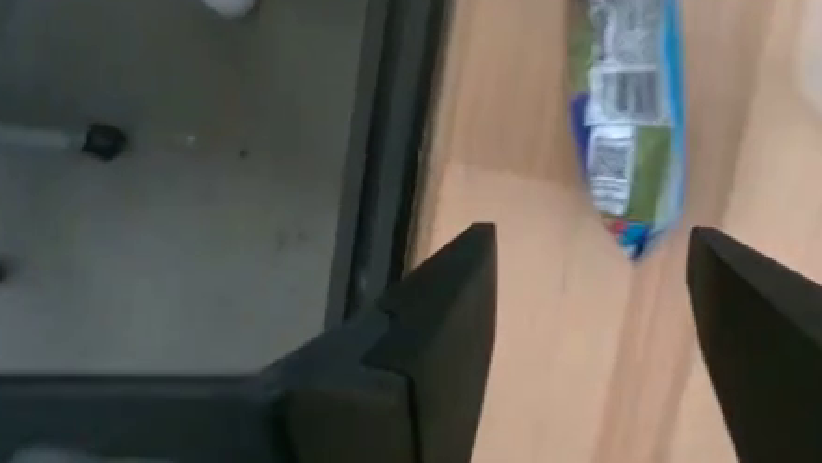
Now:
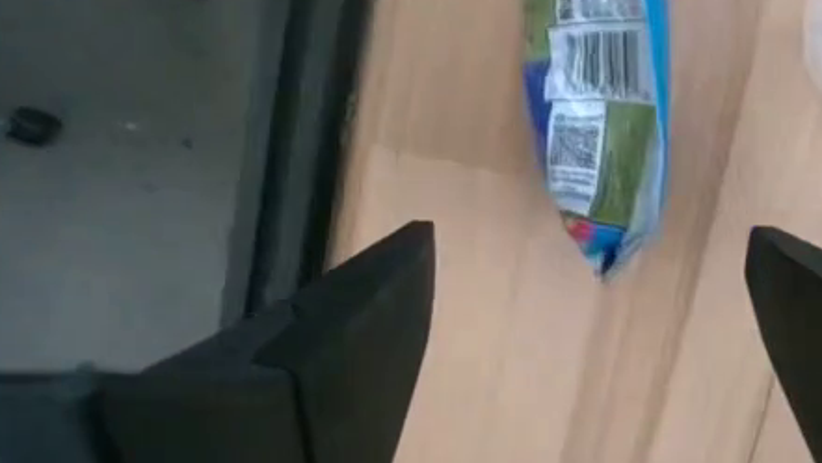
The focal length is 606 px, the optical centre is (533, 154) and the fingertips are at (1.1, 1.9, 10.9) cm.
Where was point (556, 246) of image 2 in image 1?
[596, 241]
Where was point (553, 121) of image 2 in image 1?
[592, 142]
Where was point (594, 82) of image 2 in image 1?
[624, 111]
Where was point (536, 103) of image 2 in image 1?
[579, 126]
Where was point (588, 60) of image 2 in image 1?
[619, 93]
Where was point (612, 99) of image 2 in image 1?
[639, 123]
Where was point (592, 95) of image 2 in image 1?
[623, 121]
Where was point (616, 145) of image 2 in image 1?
[642, 160]
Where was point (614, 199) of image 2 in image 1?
[642, 202]
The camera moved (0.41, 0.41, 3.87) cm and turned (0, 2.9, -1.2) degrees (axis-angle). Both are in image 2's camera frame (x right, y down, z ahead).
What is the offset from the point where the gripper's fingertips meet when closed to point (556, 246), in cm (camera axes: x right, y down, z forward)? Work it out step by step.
In image 1: (596, 241)
Lens distortion: small
With the camera's turn undone = (596, 241) rotated by (0, -2.9, 1.2) degrees = (563, 242)
Shift in x = 563 - 556 = 7 px, too small to triangulate
Estimated depth ~ 15.9 cm
Right of the camera = (x - centre x) * depth / focal length = (556 - 533) * 15.9 / 606 = 0.6 cm
Down from the camera = (y - centre y) * depth / focal length = (246 - 154) * 15.9 / 606 = 2.4 cm
From the fingertips = (right, down, depth) - fingertips = (0.6, 2.4, 15.9) - (1.1, 1.9, 10.9) = (-0.5, 0.5, 5.0) cm
Between the fingers? no
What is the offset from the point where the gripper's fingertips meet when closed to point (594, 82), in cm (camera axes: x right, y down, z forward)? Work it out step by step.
In image 1: (624, 111)
Lens distortion: small
With the camera's turn undone = (624, 111) rotated by (0, -2.9, 1.2) degrees = (594, 113)
Shift in y = 113 - 82 = 31 px
Pixels from centre = 113 - 154 = -41 px
Depth = (focal length * move down - pixels from centre * move ahead) / shift = (606 * 0.41 - (-41) * 3.87) / 31 = (248.46 - (-158.67)) / 31 = 407.13 / 31 = 13.1 cm
Right of the camera = (x - centre x) * depth / focal length = (594 - 533) * 13.1 / 606 = 1.3 cm
Down from the camera = (y - centre y) * depth / focal length = (82 - 154) * 13.1 / 606 = -1.6 cm
From the fingertips = (right, down, depth) - fingertips = (1.3, -1.6, 13.1) - (1.1, 1.9, 10.9) = (0.2, -3.5, 2.2) cm
Between the fingers? no
